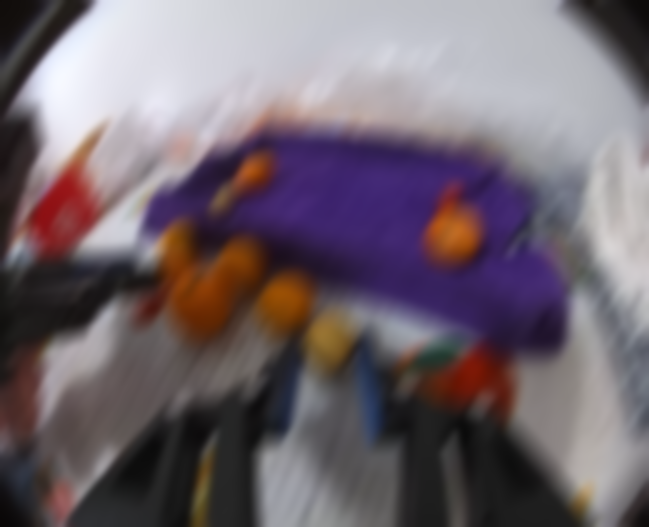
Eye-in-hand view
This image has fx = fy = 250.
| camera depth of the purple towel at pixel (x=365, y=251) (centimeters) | 13.6 |
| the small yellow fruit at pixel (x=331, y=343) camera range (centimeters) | 10.6 |
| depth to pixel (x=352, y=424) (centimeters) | 10.9 |
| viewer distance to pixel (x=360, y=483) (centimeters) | 8.8 |
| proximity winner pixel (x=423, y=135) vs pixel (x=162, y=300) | pixel (x=162, y=300) |
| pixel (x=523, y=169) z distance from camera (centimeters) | 26.1 |
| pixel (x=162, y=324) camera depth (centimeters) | 15.0 |
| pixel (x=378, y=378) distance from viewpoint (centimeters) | 8.0 |
